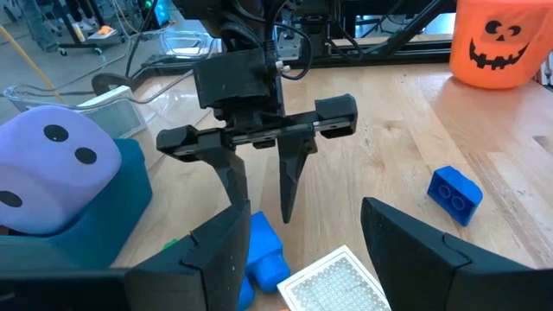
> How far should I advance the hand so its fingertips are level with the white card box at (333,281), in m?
0.067 m in the pointing direction.
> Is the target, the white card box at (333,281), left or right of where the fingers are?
Right.
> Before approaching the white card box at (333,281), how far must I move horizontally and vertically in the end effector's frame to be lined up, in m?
Move 0.030 m to the right and 0.101 m down.
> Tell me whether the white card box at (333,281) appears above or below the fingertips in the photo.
The white card box at (333,281) appears below the fingertips in the photo.
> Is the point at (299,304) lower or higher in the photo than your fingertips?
In the photo, the point at (299,304) appears lower than the fingertips.
